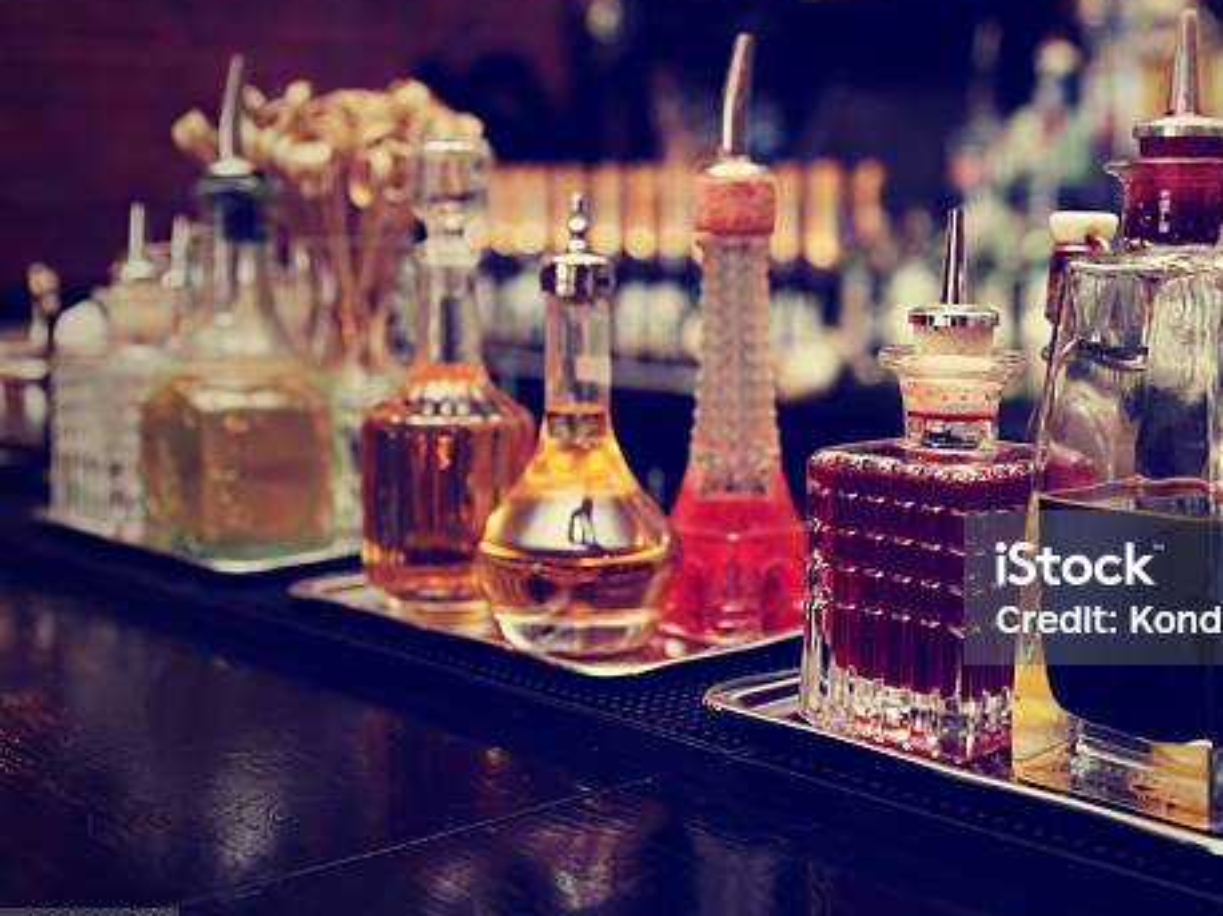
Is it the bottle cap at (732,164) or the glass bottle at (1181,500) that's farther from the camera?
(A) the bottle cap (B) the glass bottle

(A) the bottle cap

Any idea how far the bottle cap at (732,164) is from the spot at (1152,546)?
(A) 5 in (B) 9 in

(B) 9 in

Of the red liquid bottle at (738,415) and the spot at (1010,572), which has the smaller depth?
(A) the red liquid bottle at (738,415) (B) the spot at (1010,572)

(B) the spot at (1010,572)

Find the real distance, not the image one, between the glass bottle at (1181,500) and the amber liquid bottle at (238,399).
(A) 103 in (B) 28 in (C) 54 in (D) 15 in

(D) 15 in

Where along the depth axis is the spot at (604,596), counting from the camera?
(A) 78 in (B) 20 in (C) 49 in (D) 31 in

(D) 31 in

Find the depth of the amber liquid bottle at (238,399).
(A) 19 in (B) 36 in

(B) 36 in

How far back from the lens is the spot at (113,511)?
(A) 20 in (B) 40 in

(B) 40 in

